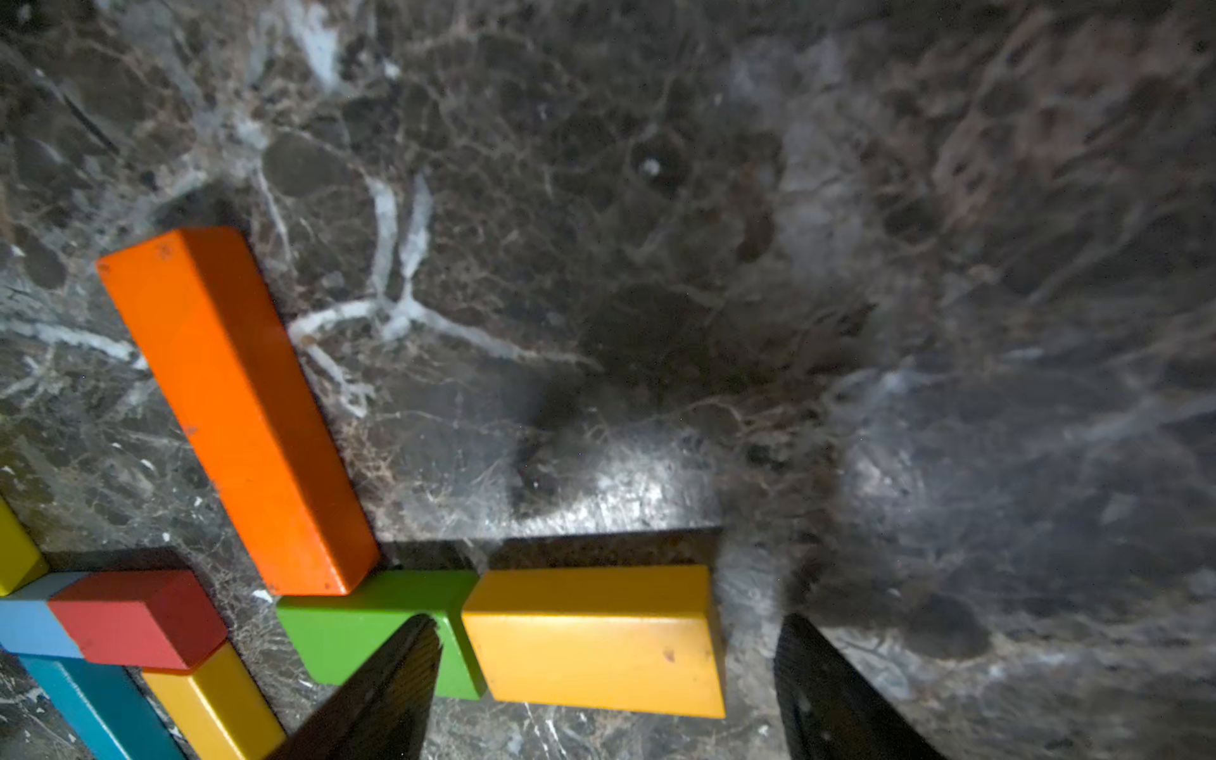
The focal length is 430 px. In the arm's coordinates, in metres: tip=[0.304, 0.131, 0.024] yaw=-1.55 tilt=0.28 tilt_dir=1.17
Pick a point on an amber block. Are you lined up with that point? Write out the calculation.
Amber block: at (593, 638)
Going straight down, the gripper lands at: (605, 630)
Offset right in the image ≈ -0.002 m
Offset up in the image ≈ -0.003 m
Image right, in the arm's axes = (cos(yaw), sin(yaw)) = (cos(-1.55), sin(-1.55)) = (0.021, -1.000)
Image up, in the arm's axes = (-sin(yaw), cos(yaw)) = (1.000, 0.021)
Move = offset right × image right + offset up × image up = -0.002 × (0.021, -1.000) + (-0.003) × (1.000, 0.021) = (-0.003, 0.002) m
Target = tip + move = (0.304, 0.131) + (-0.003, 0.002) = (0.301, 0.133) m
Length of the move = √((-0.003)² + 0.002²) = 0.004 m
Lined up (within 0.02 m)? 0.004 < 0.02, so yes
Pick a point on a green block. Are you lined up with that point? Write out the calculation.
Green block: at (343, 625)
Going straight down, the gripper lands at: (605, 630)
Offset right in the image ≈ -0.073 m
Offset up in the image ≈ -0.017 m
Image right, in the arm's axes = (cos(yaw), sin(yaw)) = (cos(-1.55), sin(-1.55)) = (0.021, -1.000)
Image up, in the arm's axes = (-sin(yaw), cos(yaw)) = (1.000, 0.021)
Move = offset right × image right + offset up × image up = -0.073 × (0.021, -1.000) + (-0.017) × (1.000, 0.021) = (-0.019, 0.073) m
Target = tip + move = (0.304, 0.131) + (-0.019, 0.073) = (0.285, 0.204) m
Length of the move = √((-0.019)² + 0.073²) = 0.075 m
Lined up (within 0.02 m)? 0.075 ≥ 0.02, so no
